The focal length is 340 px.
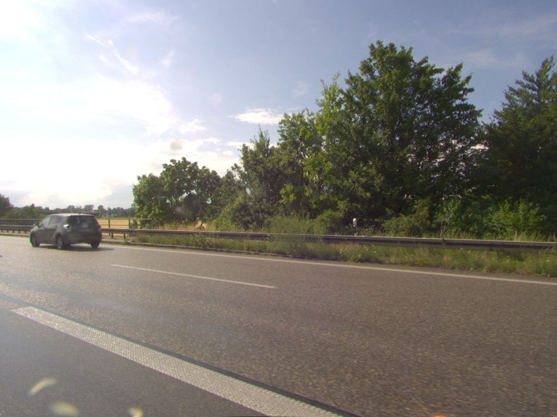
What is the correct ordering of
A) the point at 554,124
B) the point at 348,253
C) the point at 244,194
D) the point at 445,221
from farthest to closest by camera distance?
the point at 244,194 > the point at 554,124 > the point at 445,221 > the point at 348,253

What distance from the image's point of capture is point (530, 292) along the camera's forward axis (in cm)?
686

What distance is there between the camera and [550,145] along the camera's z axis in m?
13.6

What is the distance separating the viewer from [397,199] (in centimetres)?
1505

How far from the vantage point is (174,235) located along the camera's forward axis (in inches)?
668

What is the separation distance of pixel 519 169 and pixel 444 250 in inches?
318

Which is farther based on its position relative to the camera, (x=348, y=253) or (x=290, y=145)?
(x=290, y=145)

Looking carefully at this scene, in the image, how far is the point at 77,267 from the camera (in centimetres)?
965

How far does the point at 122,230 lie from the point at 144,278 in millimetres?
13345

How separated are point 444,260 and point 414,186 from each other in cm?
466

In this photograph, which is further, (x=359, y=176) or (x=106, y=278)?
(x=359, y=176)

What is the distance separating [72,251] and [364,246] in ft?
39.4

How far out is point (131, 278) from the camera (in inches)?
312

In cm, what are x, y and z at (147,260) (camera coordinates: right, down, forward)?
(-446, 169, 1138)

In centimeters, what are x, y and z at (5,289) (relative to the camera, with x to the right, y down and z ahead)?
(-562, 161, 669)

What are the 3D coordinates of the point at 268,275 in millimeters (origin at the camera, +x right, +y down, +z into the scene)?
(-255, 1585, 8359)

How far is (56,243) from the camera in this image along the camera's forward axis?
1537 cm

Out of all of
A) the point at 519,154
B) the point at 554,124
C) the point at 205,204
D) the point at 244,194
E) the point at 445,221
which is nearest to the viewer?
the point at 445,221

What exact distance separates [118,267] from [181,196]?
767 inches

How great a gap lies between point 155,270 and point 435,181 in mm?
11517

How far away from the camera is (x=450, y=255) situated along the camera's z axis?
1063 centimetres

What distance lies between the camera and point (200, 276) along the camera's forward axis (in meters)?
8.28

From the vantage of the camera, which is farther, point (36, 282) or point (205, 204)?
point (205, 204)
